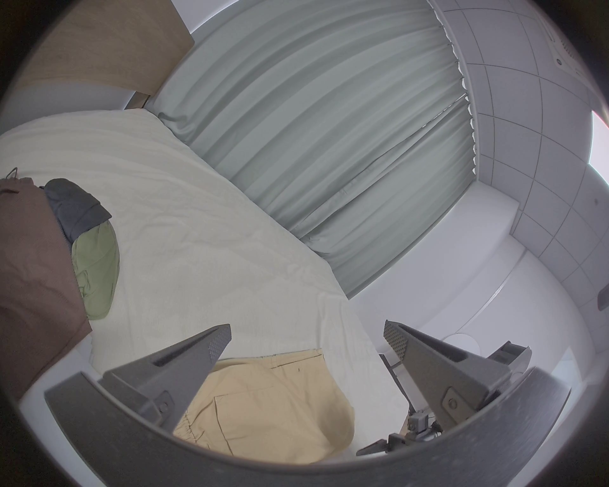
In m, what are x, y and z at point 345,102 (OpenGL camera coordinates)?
(0.277, 0.943, -0.870)

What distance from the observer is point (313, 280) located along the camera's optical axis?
3.198ft

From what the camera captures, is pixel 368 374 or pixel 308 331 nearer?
pixel 308 331

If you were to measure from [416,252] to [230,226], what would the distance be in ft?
7.196

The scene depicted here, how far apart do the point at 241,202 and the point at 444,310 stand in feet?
8.220

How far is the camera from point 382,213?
1.503 meters

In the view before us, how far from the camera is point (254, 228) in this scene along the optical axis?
80.6cm

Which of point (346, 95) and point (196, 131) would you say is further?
point (346, 95)

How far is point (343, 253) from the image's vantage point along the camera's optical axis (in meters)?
1.695

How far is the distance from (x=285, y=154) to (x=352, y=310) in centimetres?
122.5

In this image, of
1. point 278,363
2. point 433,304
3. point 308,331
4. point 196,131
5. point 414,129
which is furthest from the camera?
point 433,304

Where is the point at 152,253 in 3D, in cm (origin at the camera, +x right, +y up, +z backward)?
(-31.2, -1.9, -26.2)

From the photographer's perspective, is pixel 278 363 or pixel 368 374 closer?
pixel 278 363

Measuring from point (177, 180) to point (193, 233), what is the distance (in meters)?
0.260

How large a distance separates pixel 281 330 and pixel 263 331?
0.230 feet

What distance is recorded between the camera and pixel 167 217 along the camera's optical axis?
0.353m

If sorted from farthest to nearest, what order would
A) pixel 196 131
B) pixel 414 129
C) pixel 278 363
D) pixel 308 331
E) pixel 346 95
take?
pixel 414 129 → pixel 346 95 → pixel 196 131 → pixel 308 331 → pixel 278 363

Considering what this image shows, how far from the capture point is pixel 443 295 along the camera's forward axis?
63.30 inches

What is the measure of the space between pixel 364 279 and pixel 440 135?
1.849 metres

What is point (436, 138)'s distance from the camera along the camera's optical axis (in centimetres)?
114.1

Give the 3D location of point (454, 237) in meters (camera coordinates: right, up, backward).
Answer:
(1.959, 0.081, -1.679)

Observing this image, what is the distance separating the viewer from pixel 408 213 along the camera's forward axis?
1602 millimetres

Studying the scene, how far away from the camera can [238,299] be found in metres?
0.393
